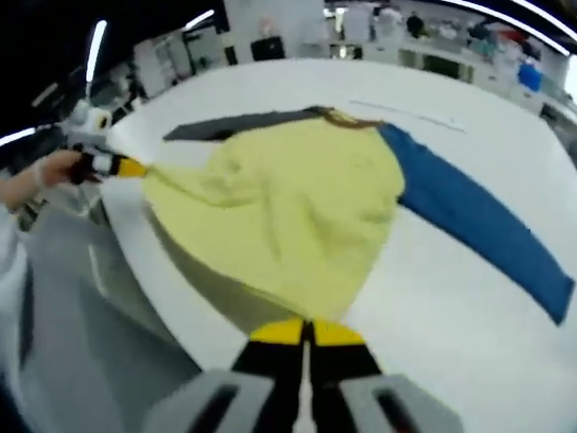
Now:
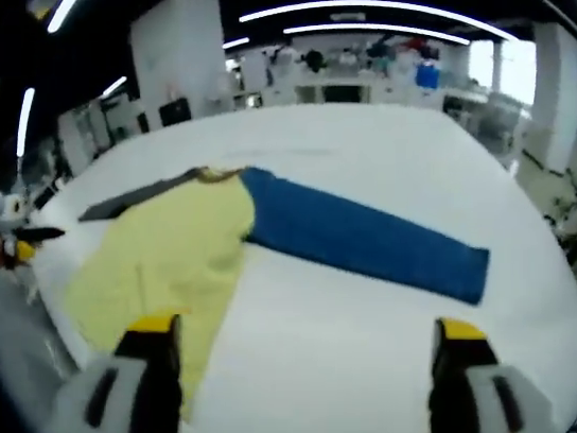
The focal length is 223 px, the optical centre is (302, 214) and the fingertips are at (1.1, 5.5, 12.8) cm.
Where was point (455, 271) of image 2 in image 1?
[551, 288]
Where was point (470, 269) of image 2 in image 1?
[560, 291]
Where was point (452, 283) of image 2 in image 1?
[547, 298]
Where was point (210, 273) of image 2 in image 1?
[355, 221]
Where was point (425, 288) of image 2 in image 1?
[533, 295]
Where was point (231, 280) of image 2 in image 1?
[378, 234]
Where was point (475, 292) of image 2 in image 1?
[560, 314]
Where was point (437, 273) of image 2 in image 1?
[539, 284]
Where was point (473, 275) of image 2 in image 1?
[561, 298]
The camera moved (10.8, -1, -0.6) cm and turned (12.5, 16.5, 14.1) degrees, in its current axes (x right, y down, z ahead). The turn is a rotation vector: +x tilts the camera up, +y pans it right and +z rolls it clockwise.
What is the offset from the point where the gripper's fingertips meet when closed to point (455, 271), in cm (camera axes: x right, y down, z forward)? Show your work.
Match in image 1: (551, 288)
Lens distortion: too large to triangulate
Estimated depth ≈ 19.8 cm
Right of the camera ≈ 16.9 cm
Down from the camera ≈ 6.2 cm
Offset = (right, down, depth) - fingertips = (16.9, 6.2, 19.8) - (1.1, 5.5, 12.8) = (15.8, 0.7, 7.0) cm
Between the fingers? no
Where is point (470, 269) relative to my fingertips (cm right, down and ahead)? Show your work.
Match in image 1: (560, 291)
Lens distortion: too large to triangulate
Estimated depth ≈ 19.4 cm
Right of the camera ≈ 19.0 cm
Down from the camera ≈ 6.1 cm
Offset = (right, down, depth) - fingertips = (19.0, 6.1, 19.4) - (1.1, 5.5, 12.8) = (17.9, 0.6, 6.6) cm
Between the fingers? no
